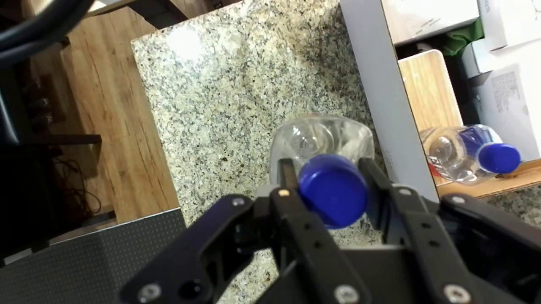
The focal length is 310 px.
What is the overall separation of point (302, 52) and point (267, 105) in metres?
0.134

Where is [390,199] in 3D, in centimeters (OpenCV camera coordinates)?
(4.8, 1.9, 12.5)

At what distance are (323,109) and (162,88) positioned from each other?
356mm

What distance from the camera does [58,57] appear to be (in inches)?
63.14

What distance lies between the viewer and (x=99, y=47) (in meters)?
1.583

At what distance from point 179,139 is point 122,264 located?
1230 mm

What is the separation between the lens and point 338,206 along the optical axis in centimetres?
13.6

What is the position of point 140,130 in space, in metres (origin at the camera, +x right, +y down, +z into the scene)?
(-0.666, -0.111, 1.570)

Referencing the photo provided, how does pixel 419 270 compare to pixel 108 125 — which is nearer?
pixel 419 270

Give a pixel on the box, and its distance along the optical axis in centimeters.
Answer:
(393, 97), 45.4 centimeters

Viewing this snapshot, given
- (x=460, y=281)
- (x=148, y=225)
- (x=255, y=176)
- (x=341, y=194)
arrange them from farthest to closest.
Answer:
1. (x=148, y=225)
2. (x=255, y=176)
3. (x=341, y=194)
4. (x=460, y=281)

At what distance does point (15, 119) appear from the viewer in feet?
3.685

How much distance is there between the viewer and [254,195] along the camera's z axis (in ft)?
2.237

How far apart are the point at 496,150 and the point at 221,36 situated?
548 millimetres

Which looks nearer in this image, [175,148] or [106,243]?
[175,148]

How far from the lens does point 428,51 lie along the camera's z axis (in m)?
0.476

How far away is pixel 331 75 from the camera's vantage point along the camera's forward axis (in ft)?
2.150

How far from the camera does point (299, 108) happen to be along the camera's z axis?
2.177 ft
